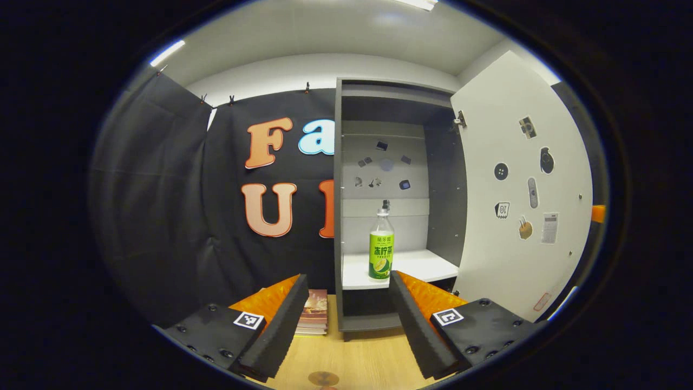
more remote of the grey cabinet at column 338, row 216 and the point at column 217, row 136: the point at column 217, row 136
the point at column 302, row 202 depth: 85.1 centimeters
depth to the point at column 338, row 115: 38.6 centimeters
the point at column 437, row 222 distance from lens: 60.1 centimeters
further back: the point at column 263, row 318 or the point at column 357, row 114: the point at column 357, row 114
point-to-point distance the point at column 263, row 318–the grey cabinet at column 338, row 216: 31.8 centimeters
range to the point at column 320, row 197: 84.6 centimeters
